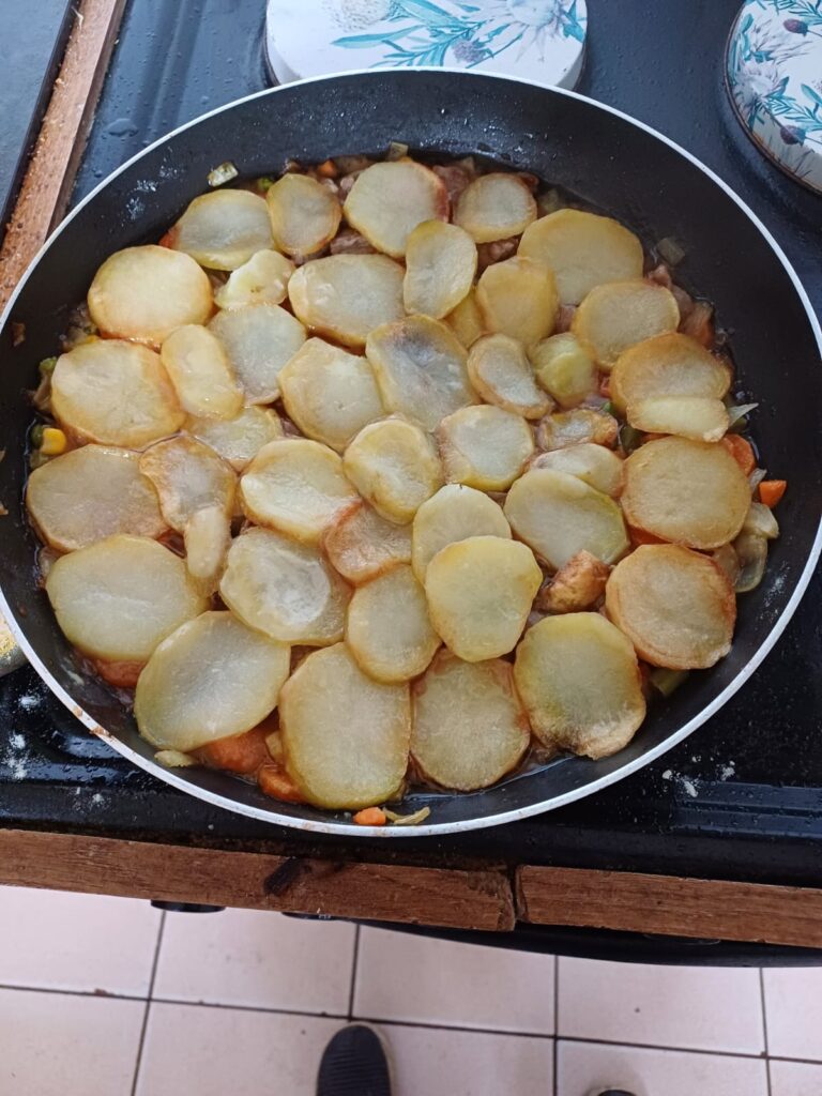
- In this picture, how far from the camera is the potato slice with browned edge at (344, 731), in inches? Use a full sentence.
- The photo places the potato slice with browned edge at (344, 731) at a depth of 19.0 inches.
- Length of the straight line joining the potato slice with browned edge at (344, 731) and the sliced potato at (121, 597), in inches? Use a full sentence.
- The 3D distance between the potato slice with browned edge at (344, 731) and the sliced potato at (121, 597) comes to 4.2 inches.
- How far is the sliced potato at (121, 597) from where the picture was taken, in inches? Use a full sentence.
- In this image, the depth of the sliced potato at (121, 597) is roughly 20.0 inches.
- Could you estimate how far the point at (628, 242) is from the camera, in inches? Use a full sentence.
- The distance from the camera to the point at (628, 242) is 22.7 inches.
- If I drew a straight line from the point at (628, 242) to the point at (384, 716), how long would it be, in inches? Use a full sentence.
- The point at (628, 242) and the point at (384, 716) sit about 9.8 inches from each other.
